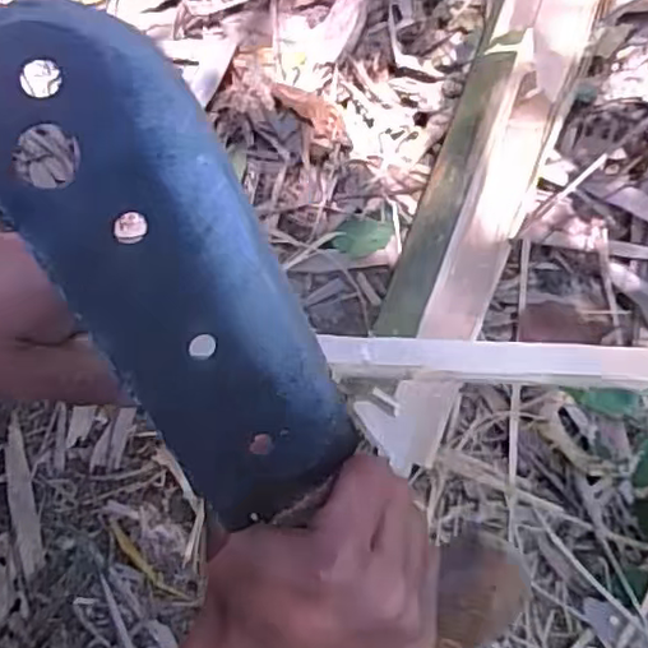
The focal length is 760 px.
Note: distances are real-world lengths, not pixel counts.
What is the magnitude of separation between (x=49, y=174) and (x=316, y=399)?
138mm

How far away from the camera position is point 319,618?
302mm

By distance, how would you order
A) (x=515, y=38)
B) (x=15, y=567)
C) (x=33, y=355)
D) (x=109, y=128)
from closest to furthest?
(x=109, y=128), (x=33, y=355), (x=15, y=567), (x=515, y=38)

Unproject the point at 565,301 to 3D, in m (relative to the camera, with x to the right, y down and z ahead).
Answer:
(0.253, -0.024, 0.861)

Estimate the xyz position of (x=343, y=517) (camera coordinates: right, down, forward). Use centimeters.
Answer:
(0.6, 7.6, 30.2)

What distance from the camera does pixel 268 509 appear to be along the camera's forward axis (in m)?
0.315

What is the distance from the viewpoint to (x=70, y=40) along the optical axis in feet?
0.694

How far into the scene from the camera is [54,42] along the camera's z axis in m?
0.209

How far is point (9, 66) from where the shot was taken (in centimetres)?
20.5

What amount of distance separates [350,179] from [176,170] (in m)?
0.598

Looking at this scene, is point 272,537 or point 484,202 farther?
point 484,202

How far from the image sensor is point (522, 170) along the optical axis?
33.47 inches

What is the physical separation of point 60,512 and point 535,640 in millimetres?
486

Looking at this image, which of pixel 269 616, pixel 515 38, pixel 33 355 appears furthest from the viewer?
pixel 515 38

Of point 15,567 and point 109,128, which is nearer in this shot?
point 109,128

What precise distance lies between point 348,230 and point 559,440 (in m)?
0.306

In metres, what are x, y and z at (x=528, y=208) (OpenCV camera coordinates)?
(0.212, -0.123, 0.851)

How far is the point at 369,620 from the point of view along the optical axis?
0.304 m

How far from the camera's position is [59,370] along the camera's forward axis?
285mm

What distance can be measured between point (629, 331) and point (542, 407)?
5.64 inches

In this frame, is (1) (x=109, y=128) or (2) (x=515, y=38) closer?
(1) (x=109, y=128)

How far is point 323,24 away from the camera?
81.3 centimetres

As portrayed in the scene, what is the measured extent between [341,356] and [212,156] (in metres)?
0.102
